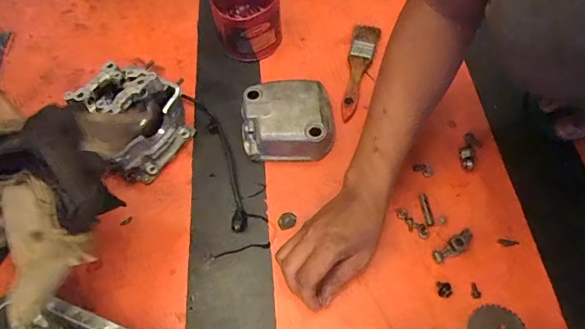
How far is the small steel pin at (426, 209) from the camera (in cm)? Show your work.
Edges: (422, 194), (431, 226)
Real size across the view: about 4.0 cm
Size in the image = sqrt((431 - 422)^2 + (226 - 194)^2) = 33 px
Focal length: about 420 px
Depth = focal length * real size / size in the image = 420 * 4.0 / 33 = 50.9 cm
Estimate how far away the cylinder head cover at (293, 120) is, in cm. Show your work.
Edges: (241, 124), (334, 125)
Real size across the view: about 12.1 cm
Size in the image = sqrt((334 - 241)^2 + (125 - 124)^2) = 93 px
Depth = focal length * real size / size in the image = 420 * 12.1 / 93 = 54.6 cm
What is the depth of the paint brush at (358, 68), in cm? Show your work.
Edges: (365, 25), (346, 122)
Real size across the view: about 14.4 cm
Size in the image = sqrt((365 - 346)^2 + (122 - 25)^2) = 99 px
Depth = focal length * real size / size in the image = 420 * 14.4 / 99 = 61.1 cm
